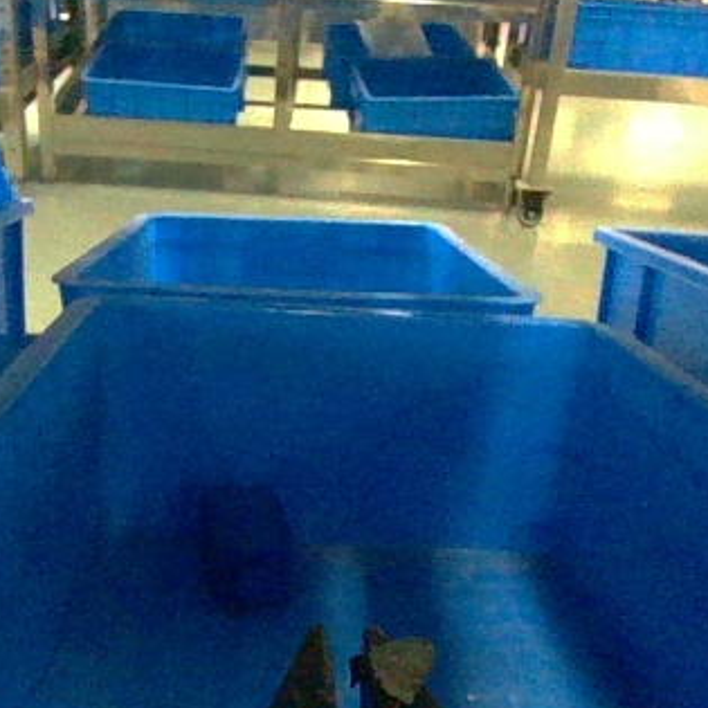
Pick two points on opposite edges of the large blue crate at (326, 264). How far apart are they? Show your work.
Physical span ≈ 32.1 cm
Edges: (80, 259), (500, 268)
Span in the image = √((500 - 80)² + (268 - 259)²) = 420 px
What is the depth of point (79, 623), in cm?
49.7
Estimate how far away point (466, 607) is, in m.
0.53
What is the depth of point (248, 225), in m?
0.96
